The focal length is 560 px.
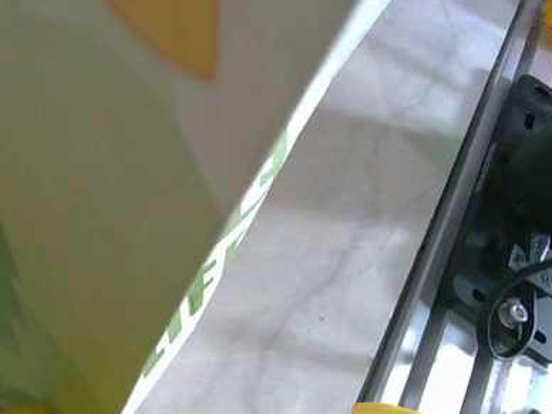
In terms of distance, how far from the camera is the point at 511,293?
0.310m

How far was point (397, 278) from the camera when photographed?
0.978 feet

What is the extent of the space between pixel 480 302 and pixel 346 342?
0.081m

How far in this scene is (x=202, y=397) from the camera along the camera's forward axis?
22.8 cm

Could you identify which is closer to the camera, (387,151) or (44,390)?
(44,390)

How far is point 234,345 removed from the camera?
24.4 centimetres

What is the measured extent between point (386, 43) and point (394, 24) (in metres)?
0.022

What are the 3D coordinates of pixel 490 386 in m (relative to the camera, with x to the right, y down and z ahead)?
(0.105, 0.089, 0.290)

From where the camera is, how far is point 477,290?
1.005 ft

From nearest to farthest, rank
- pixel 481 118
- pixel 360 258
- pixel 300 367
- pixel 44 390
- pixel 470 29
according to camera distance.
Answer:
pixel 44 390, pixel 300 367, pixel 360 258, pixel 481 118, pixel 470 29

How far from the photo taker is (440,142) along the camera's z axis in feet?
1.177

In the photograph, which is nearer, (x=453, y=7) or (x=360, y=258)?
(x=360, y=258)

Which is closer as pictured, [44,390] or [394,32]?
[44,390]

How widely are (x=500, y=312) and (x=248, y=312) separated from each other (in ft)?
0.445

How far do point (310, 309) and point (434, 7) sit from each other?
0.264 m

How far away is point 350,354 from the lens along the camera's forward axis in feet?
0.873

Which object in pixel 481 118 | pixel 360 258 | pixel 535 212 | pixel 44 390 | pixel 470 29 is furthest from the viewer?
pixel 470 29

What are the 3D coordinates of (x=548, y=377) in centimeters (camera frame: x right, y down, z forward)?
(14.0, 8.9, 30.8)

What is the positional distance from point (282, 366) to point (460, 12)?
310mm

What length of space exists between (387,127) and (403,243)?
0.077 metres

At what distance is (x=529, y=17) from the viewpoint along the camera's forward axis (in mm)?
468

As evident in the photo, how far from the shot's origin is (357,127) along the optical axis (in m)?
0.337

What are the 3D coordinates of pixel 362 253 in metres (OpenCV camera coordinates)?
(0.043, 0.024, 0.296)
